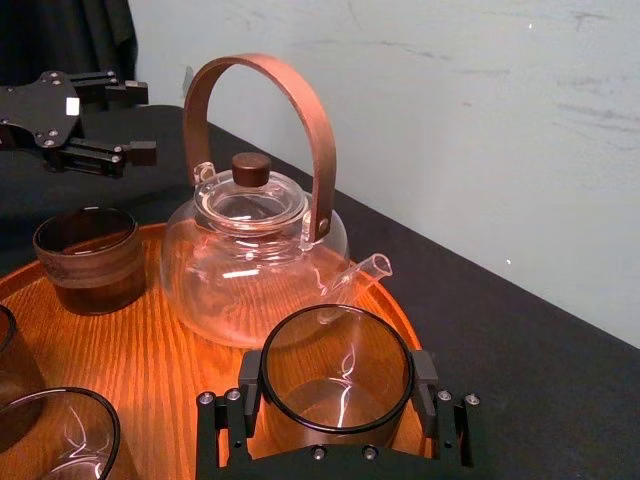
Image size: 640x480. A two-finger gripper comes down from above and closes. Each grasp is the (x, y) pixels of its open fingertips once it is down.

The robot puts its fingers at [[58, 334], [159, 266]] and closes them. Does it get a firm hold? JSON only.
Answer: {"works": false, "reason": "slips"}

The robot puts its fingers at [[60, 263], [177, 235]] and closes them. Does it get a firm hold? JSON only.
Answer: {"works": false, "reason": "blocked"}

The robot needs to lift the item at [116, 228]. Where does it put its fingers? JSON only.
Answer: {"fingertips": [[27, 276], [154, 245]]}

